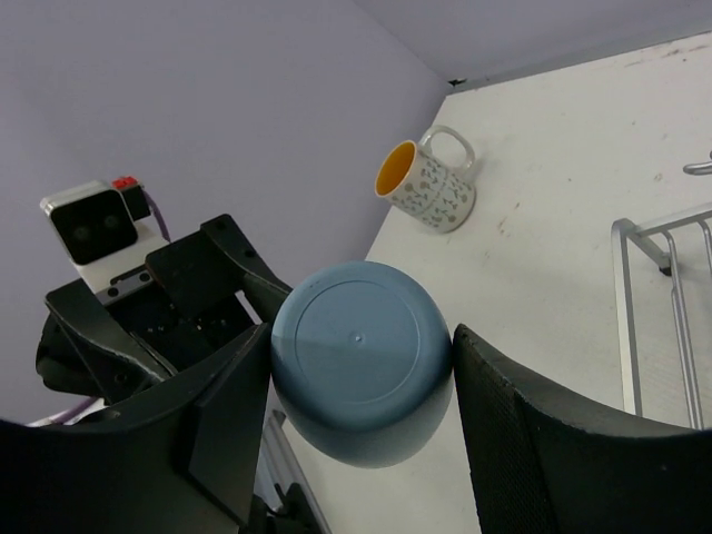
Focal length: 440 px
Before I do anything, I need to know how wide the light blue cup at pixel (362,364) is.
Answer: 5.2 centimeters.
